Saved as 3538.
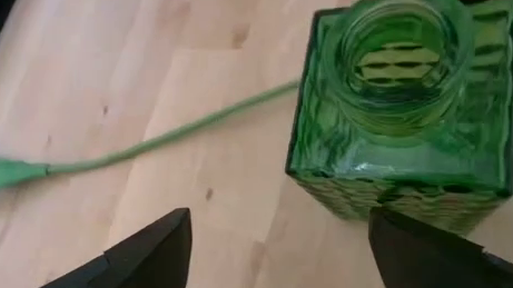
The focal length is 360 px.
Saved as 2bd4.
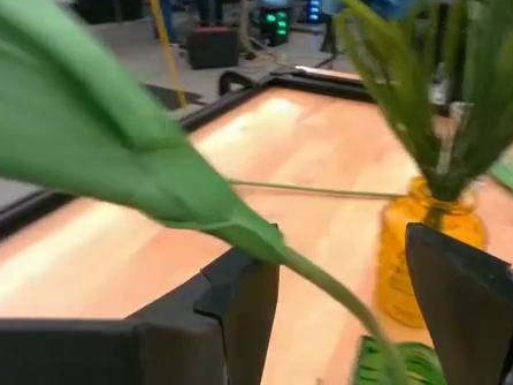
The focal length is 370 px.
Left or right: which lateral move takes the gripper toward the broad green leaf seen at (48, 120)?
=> left
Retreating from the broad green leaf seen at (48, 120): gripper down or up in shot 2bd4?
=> down
